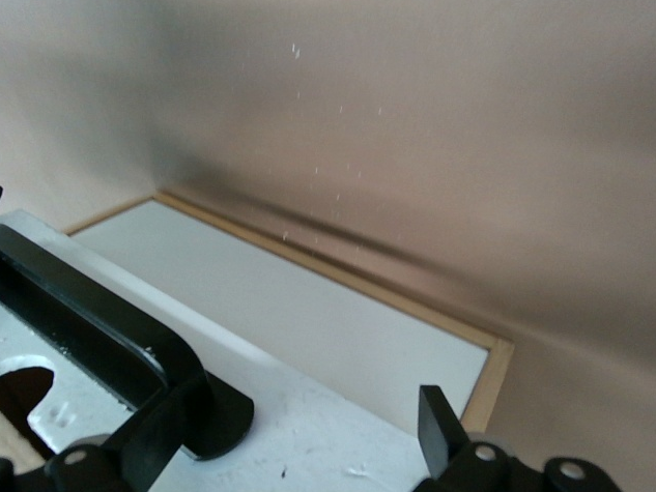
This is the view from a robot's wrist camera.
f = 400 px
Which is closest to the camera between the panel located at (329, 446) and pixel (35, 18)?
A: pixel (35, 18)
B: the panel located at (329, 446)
B
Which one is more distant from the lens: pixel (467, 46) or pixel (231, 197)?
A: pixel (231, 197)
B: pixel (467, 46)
A
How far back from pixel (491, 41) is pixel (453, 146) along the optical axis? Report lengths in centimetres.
3.2 centimetres
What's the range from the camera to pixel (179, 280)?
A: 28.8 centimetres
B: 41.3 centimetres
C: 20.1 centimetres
A
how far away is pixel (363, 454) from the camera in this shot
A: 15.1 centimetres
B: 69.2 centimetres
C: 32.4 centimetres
A
